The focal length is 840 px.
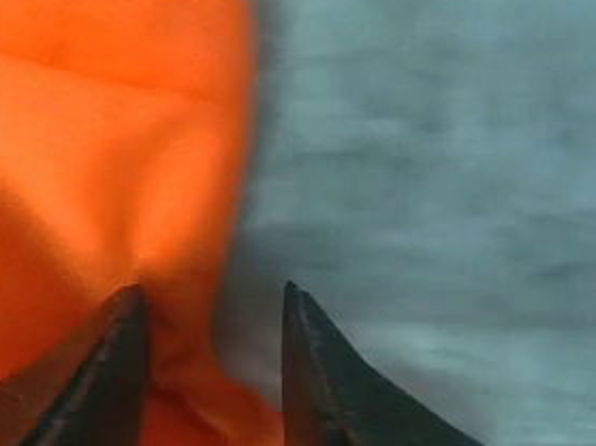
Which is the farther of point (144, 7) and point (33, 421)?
point (144, 7)

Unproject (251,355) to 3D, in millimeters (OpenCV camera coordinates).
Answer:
(-9, 26, 164)

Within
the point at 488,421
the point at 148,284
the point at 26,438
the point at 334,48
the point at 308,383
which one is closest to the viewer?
the point at 26,438

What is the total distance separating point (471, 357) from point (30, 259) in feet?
0.27

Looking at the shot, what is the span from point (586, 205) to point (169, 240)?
69 mm

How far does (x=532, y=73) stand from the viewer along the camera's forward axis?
126 millimetres

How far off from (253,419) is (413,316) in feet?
0.12

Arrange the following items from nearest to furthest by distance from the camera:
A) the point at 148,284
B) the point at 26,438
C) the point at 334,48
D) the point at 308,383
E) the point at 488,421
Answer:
1. the point at 26,438
2. the point at 308,383
3. the point at 334,48
4. the point at 148,284
5. the point at 488,421

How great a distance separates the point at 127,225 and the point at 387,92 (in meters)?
0.05

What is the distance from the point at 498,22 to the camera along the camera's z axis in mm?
122

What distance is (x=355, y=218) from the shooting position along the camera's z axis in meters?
0.14

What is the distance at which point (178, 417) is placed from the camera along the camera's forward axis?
162mm

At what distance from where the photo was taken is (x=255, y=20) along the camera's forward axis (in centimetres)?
12.3

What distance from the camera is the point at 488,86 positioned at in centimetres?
12.8

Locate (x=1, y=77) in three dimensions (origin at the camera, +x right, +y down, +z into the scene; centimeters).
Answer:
(-4.7, -2.3, 13.0)

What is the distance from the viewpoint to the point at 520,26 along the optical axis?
4.81 inches

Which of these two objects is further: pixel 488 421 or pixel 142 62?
pixel 488 421

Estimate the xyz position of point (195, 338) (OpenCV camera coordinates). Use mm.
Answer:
(-19, 21, 156)

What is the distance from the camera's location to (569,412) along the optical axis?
0.550 feet

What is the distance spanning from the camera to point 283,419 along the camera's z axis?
16.5 cm

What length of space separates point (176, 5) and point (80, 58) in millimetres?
19

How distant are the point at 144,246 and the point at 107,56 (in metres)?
0.03

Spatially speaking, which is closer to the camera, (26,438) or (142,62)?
(26,438)
